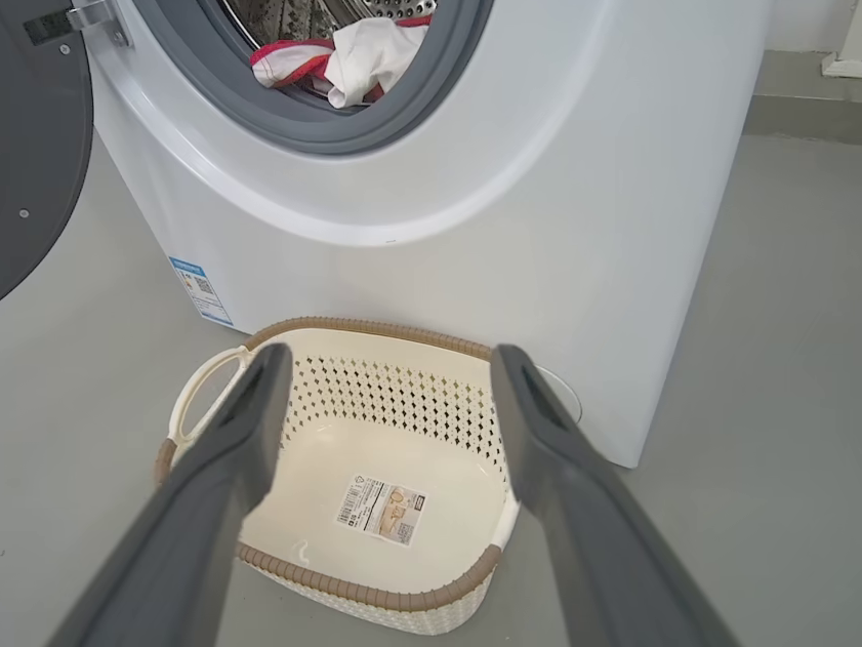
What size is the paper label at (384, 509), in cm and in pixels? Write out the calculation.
Actual size ≈ 8.3 cm
Opposite edges: (344, 496), (417, 521)
Apparent size = √((417 − 344)² + (521 − 496)²) = 77 px
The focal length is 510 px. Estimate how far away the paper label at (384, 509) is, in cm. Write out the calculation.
Depth = focal length × actual size / apparent size = 510 × 8.3 / 77 = 55.0 cm
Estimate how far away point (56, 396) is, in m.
0.782
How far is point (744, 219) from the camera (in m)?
0.716
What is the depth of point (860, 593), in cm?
37.3
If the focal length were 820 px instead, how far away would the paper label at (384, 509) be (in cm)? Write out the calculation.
Depth = focal length × actual size / apparent size = 820 × 8.3 / 77 = 88.4 cm
